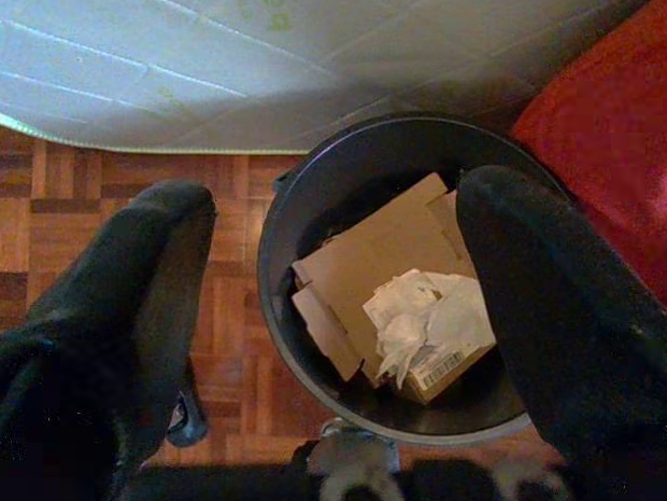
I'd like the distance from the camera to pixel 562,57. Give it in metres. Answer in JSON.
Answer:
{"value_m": 0.355}
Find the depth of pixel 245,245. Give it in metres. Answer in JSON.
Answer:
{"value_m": 0.682}
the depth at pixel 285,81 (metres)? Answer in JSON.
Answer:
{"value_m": 0.414}
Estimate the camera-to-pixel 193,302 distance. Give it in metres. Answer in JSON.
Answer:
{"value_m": 0.086}
